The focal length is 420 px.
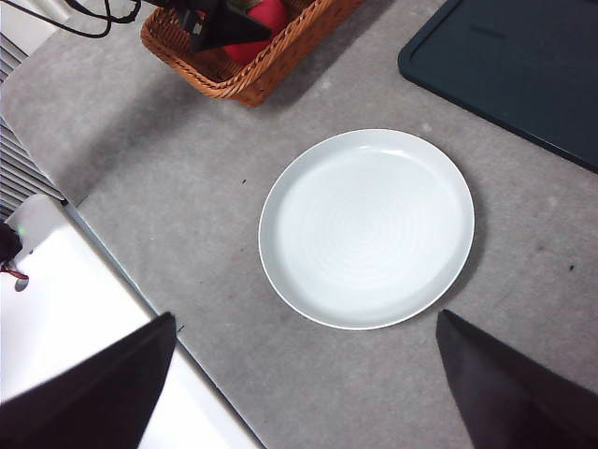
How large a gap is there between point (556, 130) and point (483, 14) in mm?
153

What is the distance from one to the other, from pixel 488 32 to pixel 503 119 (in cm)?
10.6

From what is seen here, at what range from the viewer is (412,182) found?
375 millimetres

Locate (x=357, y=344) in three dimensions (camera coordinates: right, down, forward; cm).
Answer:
(4.1, 9.8, 34.0)

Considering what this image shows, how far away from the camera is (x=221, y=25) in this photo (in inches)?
16.41

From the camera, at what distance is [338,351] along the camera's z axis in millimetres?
342

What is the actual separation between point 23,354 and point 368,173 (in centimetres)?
40.5

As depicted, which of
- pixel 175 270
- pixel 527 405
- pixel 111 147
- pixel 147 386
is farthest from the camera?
pixel 111 147

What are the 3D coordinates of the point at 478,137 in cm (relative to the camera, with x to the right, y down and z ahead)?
(15.3, -7.6, 37.6)

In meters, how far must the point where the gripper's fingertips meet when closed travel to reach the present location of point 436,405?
0.228

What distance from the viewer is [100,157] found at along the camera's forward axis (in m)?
0.530

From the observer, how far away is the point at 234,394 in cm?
35.7

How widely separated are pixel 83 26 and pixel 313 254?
1.877ft

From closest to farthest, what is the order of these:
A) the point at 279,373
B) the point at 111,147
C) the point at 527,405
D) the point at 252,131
the point at 527,405, the point at 279,373, the point at 252,131, the point at 111,147

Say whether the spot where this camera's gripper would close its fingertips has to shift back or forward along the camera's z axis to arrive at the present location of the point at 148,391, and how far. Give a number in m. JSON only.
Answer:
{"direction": "back", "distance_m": 0.019}

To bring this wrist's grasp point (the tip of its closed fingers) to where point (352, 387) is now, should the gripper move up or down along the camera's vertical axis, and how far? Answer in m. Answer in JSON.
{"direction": "down", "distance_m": 0.098}

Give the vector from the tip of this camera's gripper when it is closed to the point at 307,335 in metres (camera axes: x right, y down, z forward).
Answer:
(0.000, 0.065, 0.233)

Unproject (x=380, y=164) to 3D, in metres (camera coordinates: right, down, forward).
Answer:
(0.069, -0.055, 0.393)

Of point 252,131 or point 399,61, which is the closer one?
point 399,61

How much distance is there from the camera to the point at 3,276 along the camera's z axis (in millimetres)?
502

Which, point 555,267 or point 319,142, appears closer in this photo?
point 555,267

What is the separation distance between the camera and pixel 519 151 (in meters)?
0.359

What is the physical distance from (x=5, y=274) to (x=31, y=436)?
21.15 inches

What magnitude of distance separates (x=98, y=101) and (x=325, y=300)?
43.8 centimetres

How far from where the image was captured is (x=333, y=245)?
0.377m

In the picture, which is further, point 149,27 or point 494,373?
point 149,27

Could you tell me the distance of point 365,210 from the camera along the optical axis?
0.380 meters
